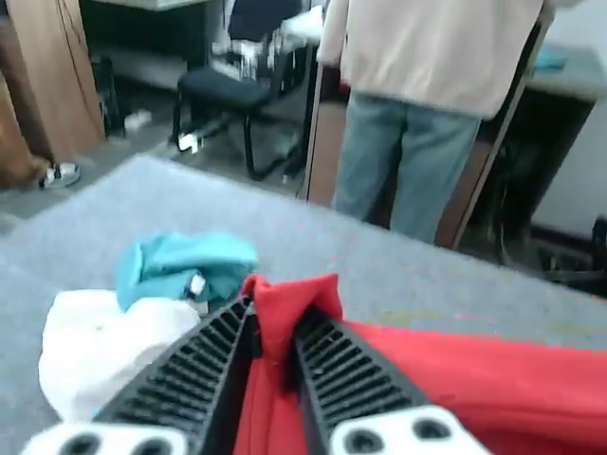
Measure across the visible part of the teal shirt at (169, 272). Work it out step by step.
True size ~ 14.7 cm
Edge pixels: (117, 272), (251, 272)
Size in the image = 251 - 117 = 134 px
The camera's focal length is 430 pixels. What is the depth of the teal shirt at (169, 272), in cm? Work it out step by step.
Distance = focal length * true size / size in the image = 430 * 14.7 / 134 = 47.2 cm
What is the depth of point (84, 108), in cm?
215.4
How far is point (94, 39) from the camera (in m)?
2.571
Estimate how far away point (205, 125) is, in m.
2.421
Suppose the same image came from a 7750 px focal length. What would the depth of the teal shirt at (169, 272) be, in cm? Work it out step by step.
Distance = focal length * true size / size in the image = 7750 * 14.7 / 134 = 850.2 cm
